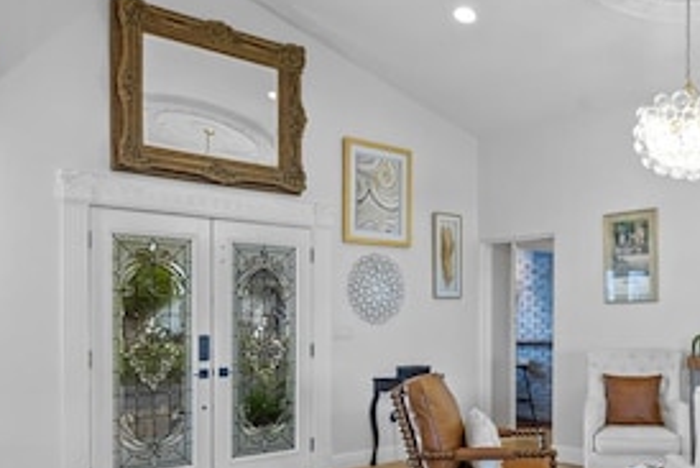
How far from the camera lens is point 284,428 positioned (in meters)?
6.09

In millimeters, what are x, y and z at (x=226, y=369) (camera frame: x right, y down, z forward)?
(-909, 1049, 5812)

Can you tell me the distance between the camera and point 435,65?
6.44m

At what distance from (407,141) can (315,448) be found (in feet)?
9.43

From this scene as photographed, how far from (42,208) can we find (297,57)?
231cm

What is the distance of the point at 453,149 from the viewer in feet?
24.2

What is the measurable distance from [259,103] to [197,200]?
3.18ft

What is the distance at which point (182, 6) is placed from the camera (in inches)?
234

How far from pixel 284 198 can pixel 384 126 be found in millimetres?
1274

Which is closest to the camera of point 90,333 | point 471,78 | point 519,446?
point 519,446

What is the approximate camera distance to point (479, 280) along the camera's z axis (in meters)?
7.39

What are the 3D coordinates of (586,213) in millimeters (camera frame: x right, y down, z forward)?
(2106, -176, 6465)

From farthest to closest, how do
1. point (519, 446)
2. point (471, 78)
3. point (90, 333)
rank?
point (471, 78) → point (90, 333) → point (519, 446)

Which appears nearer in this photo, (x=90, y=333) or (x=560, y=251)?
(x=90, y=333)

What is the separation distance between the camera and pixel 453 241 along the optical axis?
726 centimetres

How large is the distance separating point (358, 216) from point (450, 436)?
119 inches

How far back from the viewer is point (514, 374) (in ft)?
24.3

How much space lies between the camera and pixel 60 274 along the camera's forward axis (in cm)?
521

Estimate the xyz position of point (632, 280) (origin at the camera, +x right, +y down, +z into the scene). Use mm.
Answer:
(2382, 384, 6027)

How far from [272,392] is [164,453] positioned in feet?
3.11

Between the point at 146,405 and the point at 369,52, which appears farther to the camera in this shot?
the point at 369,52

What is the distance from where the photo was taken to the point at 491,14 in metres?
5.54

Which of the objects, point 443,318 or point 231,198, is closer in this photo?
point 231,198
